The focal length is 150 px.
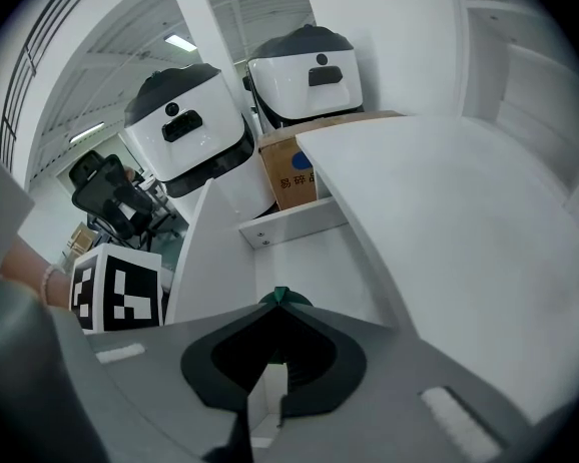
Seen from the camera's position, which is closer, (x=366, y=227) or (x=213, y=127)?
(x=366, y=227)

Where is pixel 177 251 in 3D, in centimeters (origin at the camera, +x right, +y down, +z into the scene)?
(-111.0, 20.0, 128.5)

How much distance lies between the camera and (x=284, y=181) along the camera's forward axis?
55.9cm

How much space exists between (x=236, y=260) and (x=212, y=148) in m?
0.57

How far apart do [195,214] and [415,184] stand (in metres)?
0.23

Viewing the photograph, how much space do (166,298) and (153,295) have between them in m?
0.02

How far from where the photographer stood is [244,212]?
824mm

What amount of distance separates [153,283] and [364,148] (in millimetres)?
247

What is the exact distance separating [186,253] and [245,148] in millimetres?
673

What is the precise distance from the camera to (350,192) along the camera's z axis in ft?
0.35

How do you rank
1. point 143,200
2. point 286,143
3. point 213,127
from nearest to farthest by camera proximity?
point 286,143, point 213,127, point 143,200

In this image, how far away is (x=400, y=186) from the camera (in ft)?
0.33

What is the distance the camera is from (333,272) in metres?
0.28

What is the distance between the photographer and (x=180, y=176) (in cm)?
56.7

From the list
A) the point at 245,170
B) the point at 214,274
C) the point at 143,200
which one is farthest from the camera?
the point at 143,200

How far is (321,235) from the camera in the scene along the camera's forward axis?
330 millimetres

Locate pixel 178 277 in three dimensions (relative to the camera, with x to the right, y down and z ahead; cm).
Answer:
(-10.1, 4.3, 11.6)

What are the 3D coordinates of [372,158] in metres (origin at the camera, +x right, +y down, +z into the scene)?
(0.080, -0.069, 0.129)

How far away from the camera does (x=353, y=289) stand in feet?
0.81

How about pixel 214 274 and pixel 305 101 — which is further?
pixel 305 101

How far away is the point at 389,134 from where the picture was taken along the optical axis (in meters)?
0.16

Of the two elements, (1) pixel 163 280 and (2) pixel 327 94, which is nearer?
(1) pixel 163 280

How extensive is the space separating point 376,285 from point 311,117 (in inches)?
28.73
